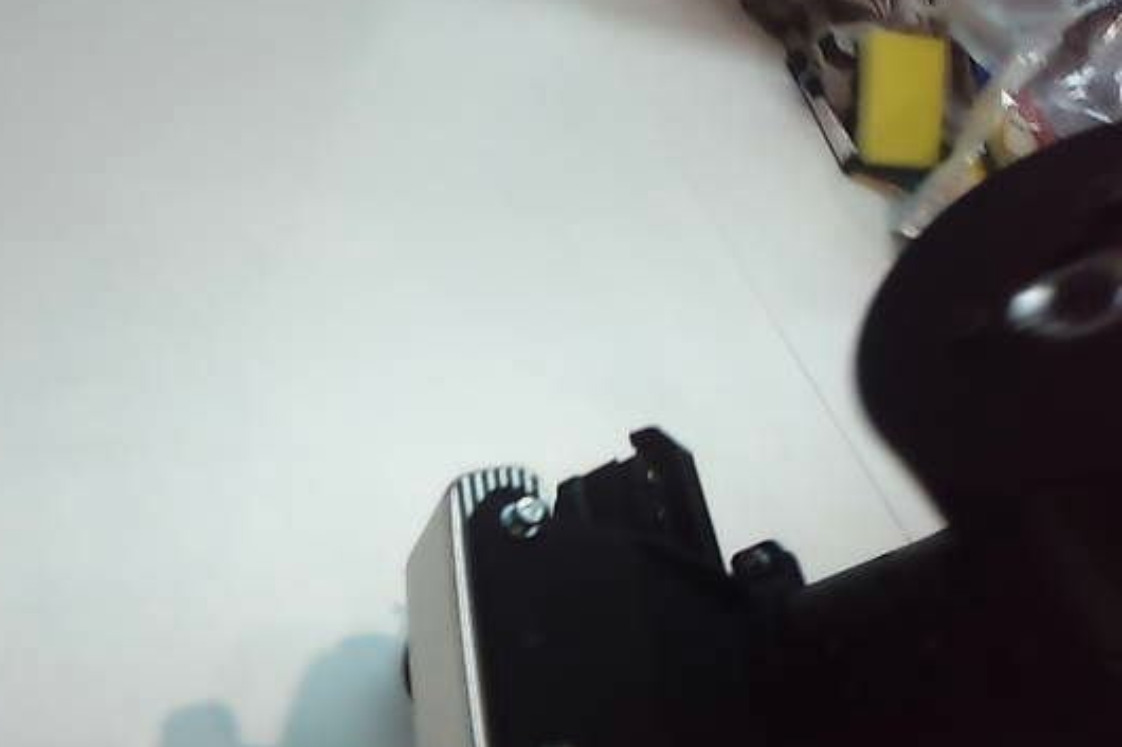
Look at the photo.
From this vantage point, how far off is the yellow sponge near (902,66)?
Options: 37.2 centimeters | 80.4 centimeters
80.4 centimeters
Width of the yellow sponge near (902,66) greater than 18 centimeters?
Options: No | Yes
No
